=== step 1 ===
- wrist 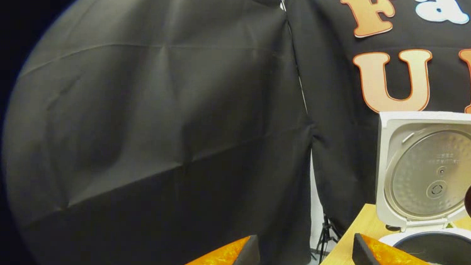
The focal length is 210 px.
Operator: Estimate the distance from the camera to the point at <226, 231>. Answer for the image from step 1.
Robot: 623 mm.
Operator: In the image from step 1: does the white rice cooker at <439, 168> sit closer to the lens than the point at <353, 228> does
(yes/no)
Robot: Yes.
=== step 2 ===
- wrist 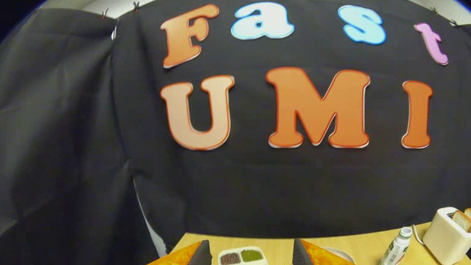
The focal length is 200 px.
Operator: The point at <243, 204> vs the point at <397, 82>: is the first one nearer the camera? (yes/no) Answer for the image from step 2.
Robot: No.
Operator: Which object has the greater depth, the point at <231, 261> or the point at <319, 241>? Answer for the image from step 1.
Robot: The point at <319, 241>.
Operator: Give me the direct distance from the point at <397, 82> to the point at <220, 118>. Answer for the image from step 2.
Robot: 662 mm.
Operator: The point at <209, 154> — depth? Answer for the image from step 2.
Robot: 755 mm.
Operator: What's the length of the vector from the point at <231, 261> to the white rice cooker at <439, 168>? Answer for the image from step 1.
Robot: 327 mm.
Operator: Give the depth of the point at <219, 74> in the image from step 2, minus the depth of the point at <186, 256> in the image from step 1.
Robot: 155 mm.
